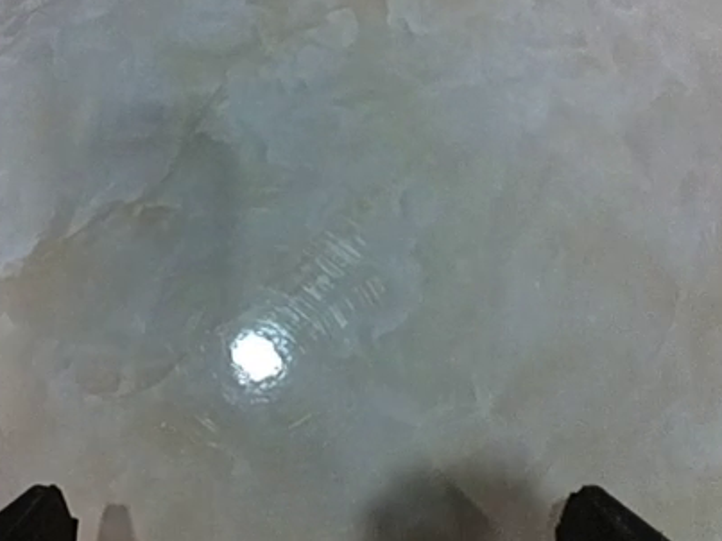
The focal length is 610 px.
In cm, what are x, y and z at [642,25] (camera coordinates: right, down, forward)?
(8.1, -6.7, 15.2)

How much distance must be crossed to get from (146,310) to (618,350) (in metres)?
0.10

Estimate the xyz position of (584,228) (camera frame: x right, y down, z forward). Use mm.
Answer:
(51, -9, 133)

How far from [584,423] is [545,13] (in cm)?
10.6

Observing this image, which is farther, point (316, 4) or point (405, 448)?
point (316, 4)

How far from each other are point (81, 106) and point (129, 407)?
0.08 metres

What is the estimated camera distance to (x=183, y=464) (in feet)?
0.38

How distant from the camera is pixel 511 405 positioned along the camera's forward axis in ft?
0.40

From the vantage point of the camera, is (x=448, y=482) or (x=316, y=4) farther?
(x=316, y=4)

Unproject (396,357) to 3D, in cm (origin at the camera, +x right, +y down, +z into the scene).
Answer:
(0.7, 1.8, 12.4)

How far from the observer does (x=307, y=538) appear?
113 mm

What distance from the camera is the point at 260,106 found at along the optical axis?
141mm

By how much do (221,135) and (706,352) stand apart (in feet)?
0.41

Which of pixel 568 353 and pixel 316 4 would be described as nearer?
pixel 568 353

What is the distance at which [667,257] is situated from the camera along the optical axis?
5.17 inches

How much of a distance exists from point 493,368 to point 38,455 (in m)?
0.10

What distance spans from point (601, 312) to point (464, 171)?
0.145ft

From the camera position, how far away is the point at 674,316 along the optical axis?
12.7 centimetres

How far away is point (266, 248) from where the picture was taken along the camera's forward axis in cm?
13.0

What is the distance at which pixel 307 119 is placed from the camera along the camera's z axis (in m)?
0.14

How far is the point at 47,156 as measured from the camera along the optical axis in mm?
136
